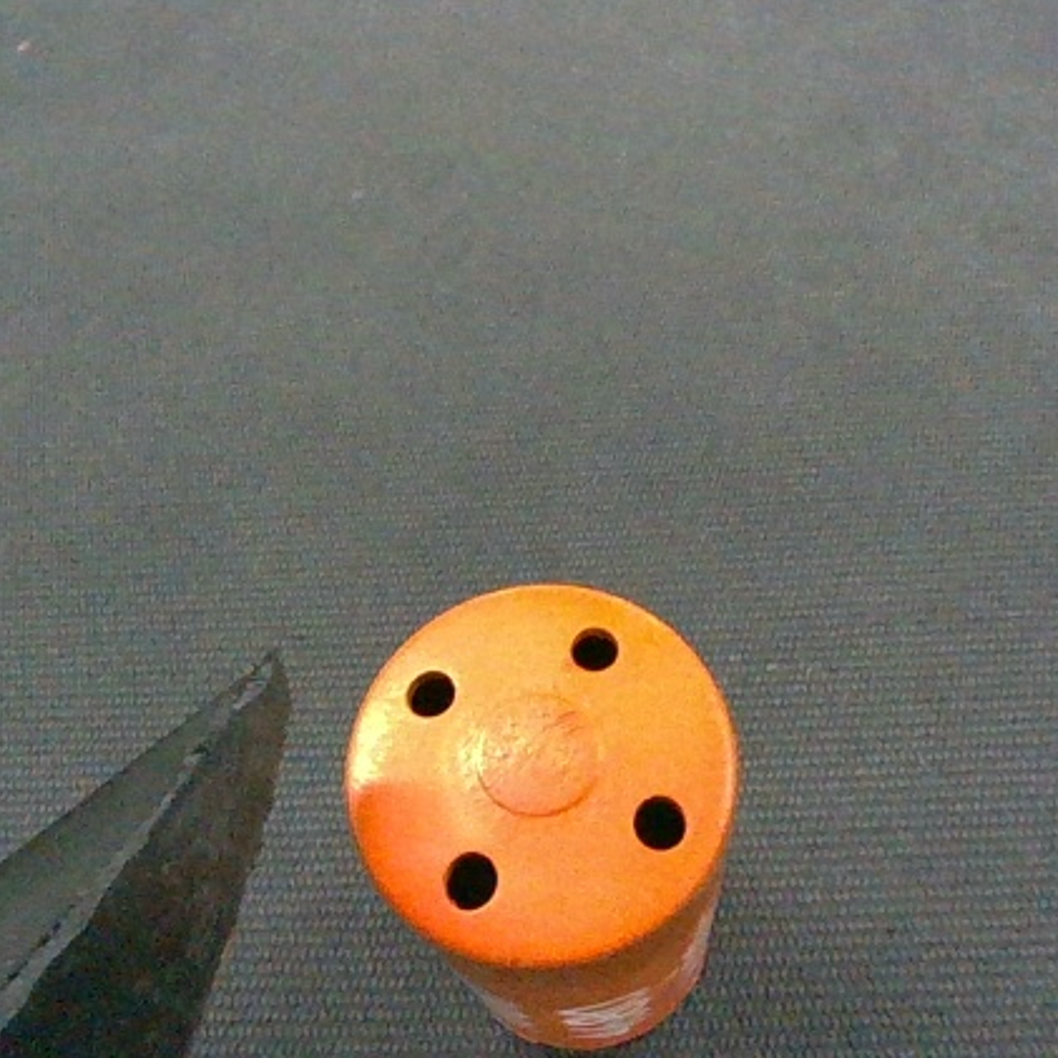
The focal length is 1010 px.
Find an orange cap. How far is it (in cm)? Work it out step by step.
Position in the image: (544, 750)
Opposite edges: (347, 772), (724, 847)
Apparent size = sqrt((724 - 347)^2 + (847 - 772)^2) = 384 px
Real size ≈ 4.3 cm
Distance from the camera = focal length * real size / apparent size = 1010 * 4.3 / 384 = 11.3 cm
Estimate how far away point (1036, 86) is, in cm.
34.3
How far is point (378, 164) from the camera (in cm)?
33.8
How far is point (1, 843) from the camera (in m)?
0.20
